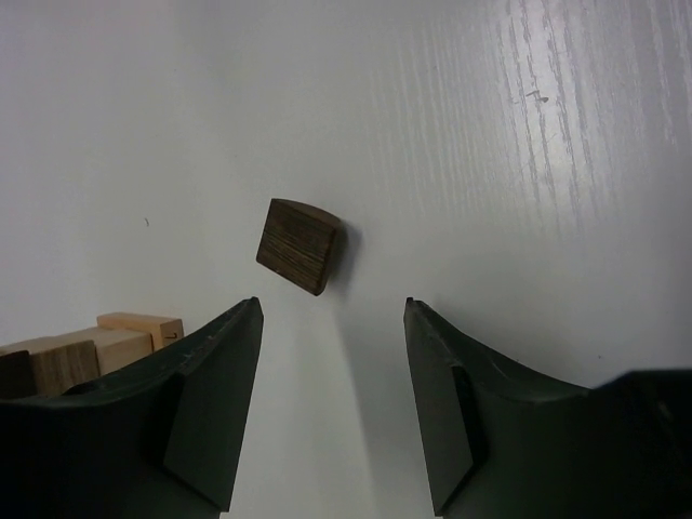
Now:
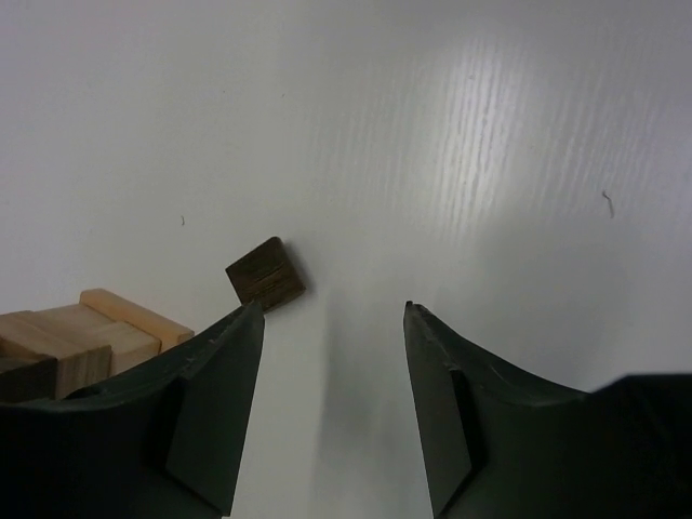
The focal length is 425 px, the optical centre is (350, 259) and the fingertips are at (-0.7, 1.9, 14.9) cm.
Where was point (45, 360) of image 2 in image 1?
[13, 353]
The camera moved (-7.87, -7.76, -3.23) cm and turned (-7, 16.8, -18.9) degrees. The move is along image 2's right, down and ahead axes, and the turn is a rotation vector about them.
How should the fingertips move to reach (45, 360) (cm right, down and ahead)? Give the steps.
Same point in image 1: (13, 353)
Lens distortion: small
With the camera's turn undone = (13, 353) rotated by (7, -16.8, 18.9) degrees = (-268, 144)
Disparity in x = -268 - 45 = -313 px
Pixels from centre = -268 - 350 = -618 px
Depth = (focal length · move right - pixels from centre · move ahead) / disparity = (425 · (-7.87) - (-618) · (-3.23)) / (-313) = (-3344.75 - 1996.14) / (-313) = -5340.89 / (-313) = 17.1 cm
Right of the camera = (x - centre x) · depth / focal length = (45 - 350) · 17.1 / 425 = -12.3 cm
Down from the camera = (y - centre y) · depth / focal length = (360 - 259) · 17.1 / 425 = 4.1 cm
From the fingertips = (right, down, depth) - fingertips = (-12.3, 4.1, 17.1) - (-0.7, 1.9, 14.9) = (-11.6, 2.2, 2.2) cm
Between the fingers? no
